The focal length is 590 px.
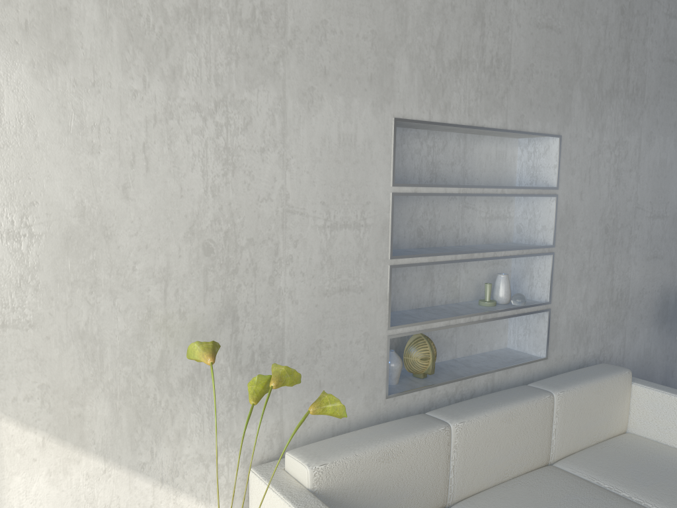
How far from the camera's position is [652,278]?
3088 mm

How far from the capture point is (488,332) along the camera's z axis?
2.71 meters

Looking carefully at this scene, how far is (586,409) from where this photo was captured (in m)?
2.41

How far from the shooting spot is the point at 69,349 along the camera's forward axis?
1471 mm

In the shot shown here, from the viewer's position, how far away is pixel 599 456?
2.36 meters

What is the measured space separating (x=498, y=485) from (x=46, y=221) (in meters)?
1.74

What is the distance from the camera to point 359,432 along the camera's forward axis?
1.88 m

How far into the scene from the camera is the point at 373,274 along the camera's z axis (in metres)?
2.01

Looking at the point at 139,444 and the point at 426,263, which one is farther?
the point at 426,263

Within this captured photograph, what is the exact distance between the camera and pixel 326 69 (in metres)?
1.81

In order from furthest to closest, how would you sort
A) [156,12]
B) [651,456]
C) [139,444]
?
[651,456], [139,444], [156,12]

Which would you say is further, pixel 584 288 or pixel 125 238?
pixel 584 288

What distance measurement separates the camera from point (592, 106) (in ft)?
8.60

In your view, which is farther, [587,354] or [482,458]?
[587,354]

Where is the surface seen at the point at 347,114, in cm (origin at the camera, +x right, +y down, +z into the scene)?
(3, -44, 187)

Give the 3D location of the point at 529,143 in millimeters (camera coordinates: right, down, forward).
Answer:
(859, -494, 2632)

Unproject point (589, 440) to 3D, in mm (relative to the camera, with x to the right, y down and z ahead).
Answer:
(1051, 780, 2456)

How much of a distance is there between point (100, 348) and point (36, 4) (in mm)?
838

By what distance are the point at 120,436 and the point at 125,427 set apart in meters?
0.02

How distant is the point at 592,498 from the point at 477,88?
152 cm

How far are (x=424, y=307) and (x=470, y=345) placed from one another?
0.36 meters

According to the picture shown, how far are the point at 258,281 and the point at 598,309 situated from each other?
1.85 m

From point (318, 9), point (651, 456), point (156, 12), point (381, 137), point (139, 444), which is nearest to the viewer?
point (156, 12)
